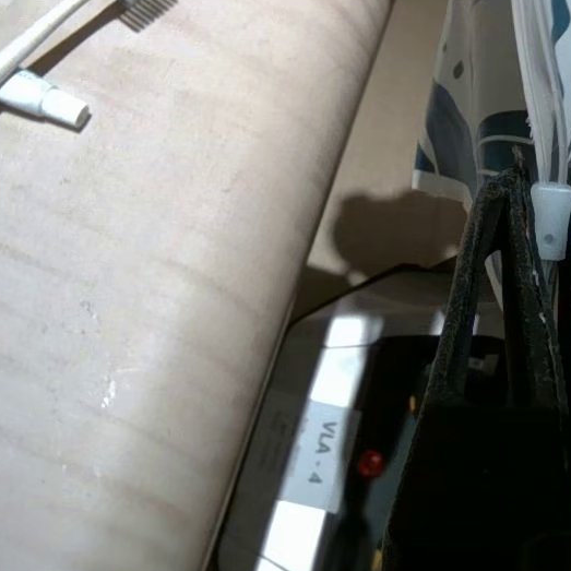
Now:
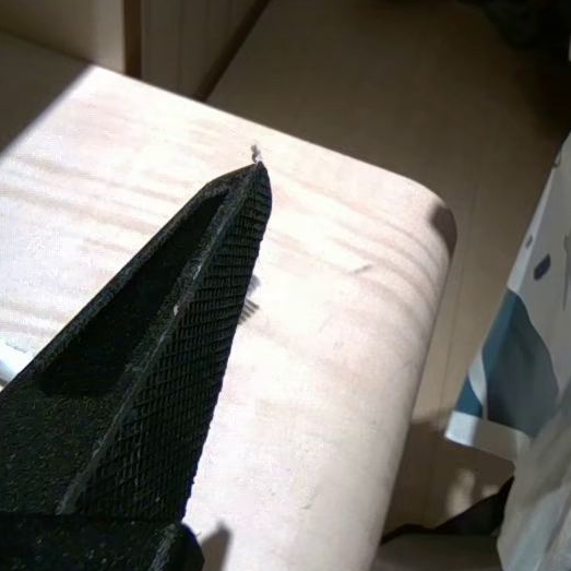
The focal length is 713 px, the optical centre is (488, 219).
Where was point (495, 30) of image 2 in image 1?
out of view
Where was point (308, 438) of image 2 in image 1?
[229, 129]
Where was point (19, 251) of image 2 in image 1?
out of view
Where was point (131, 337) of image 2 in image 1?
on the gripper
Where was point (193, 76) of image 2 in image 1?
out of view
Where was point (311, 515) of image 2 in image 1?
[232, 198]
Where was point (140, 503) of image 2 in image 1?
on the gripper
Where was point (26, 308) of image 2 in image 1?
out of view
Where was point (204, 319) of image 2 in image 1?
on the gripper
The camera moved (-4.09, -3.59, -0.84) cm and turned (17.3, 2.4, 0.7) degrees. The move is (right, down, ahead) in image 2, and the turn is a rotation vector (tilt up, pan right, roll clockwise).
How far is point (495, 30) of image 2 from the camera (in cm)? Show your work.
Match in image 1: out of view, so can't triangulate
Estimated depth ~ 187.8 cm
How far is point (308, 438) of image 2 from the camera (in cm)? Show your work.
Match in image 1: (229, 129)
Lens distortion: small
Corrected for the turn = (229, 129) rotated by (-17.3, -2.4, -0.7) degrees = (192, 350)
Shift in x = 192 - 308 = -116 px
Pixels from centre = 192 - 488 = -296 px
Depth = (focal length * move right - pixels from centre * move ahead) / shift = (713 * (-4.09) - (-296) * (-0.84)) / (-116) = (-2916.17 - 248.64) / (-116) = -3164.81 / (-116) = 27.3 cm
